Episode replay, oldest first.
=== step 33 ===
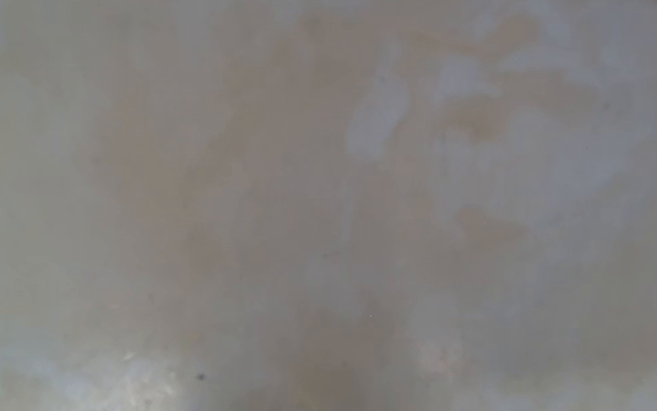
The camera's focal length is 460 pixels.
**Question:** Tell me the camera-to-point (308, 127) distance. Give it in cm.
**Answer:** Approximately 7.8 cm

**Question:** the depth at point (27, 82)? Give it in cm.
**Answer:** Approximately 7.2 cm

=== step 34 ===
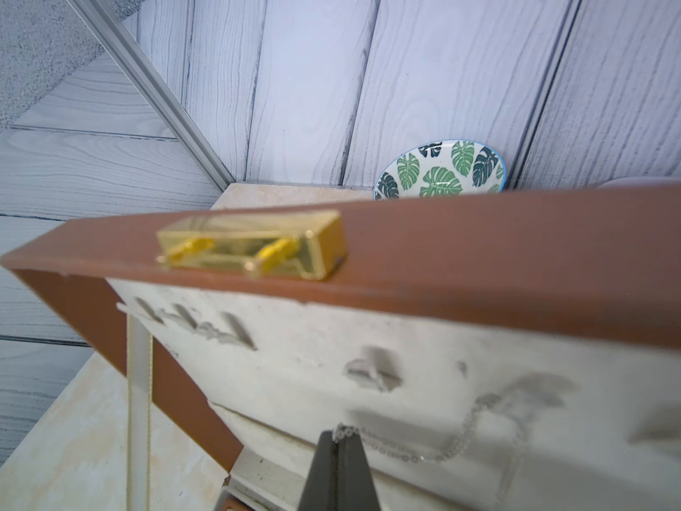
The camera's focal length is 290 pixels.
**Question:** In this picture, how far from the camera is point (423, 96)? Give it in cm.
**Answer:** Approximately 30.0 cm

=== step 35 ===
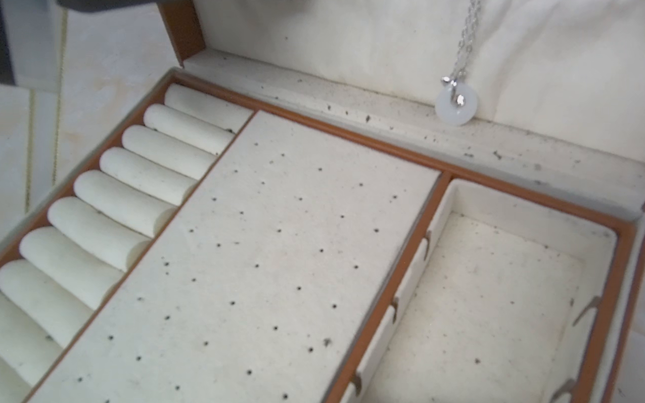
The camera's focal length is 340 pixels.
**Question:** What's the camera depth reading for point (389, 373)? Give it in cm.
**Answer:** Approximately 11.2 cm

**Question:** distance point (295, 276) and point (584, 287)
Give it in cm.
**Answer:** Approximately 10.2 cm

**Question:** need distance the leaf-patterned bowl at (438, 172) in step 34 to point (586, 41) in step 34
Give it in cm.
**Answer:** Approximately 13.9 cm

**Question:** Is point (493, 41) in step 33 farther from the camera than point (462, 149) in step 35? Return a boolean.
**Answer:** False

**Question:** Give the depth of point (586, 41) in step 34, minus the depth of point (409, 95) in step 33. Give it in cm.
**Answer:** 15.2 cm

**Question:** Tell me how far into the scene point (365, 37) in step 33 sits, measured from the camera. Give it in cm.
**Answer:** Approximately 7.5 cm

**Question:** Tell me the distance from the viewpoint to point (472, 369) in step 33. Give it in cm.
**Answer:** Approximately 9.3 cm

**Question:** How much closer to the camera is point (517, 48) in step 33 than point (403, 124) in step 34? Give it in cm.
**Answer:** 25.0 cm

